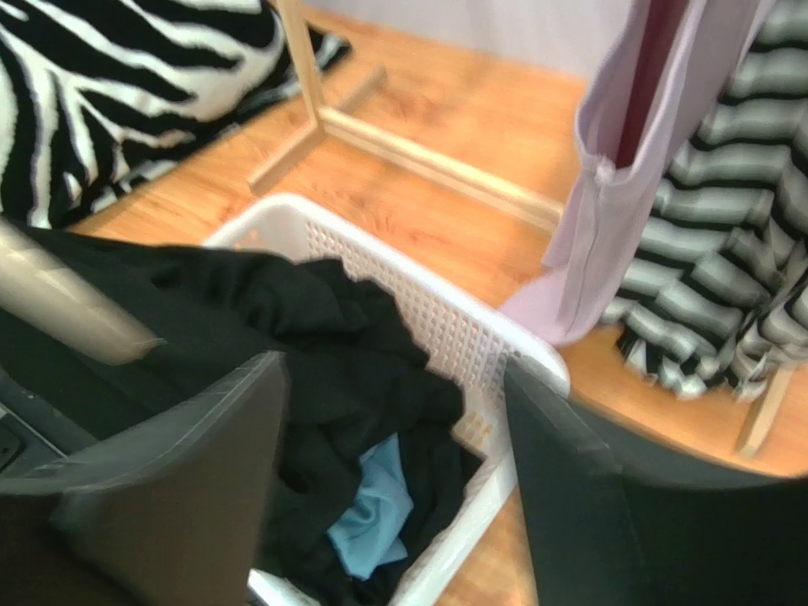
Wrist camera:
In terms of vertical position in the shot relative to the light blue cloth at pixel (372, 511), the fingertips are further up.
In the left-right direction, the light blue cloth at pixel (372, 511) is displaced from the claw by 0.5 in to the left.
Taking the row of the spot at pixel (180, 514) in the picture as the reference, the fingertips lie above it.
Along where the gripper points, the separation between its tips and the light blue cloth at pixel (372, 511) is 1.6 in.
